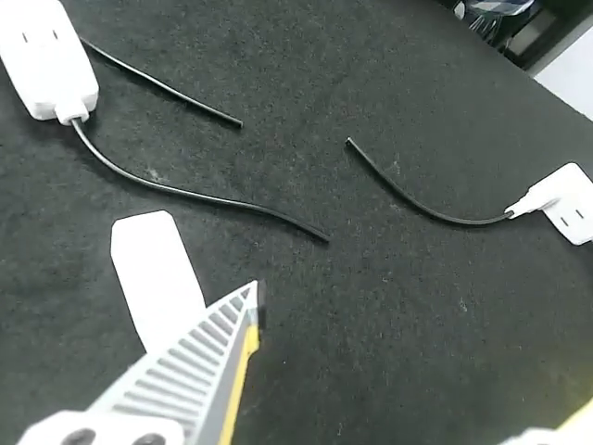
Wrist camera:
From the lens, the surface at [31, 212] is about 16.2 cm away.
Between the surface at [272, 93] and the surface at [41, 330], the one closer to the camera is the surface at [41, 330].
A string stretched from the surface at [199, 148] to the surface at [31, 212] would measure 7.6 cm.
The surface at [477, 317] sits 22.4 cm from the camera.
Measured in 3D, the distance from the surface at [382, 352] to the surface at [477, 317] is 6.6 cm.
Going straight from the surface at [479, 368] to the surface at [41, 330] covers 19.5 cm.
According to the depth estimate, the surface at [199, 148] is 20.3 cm from the camera.
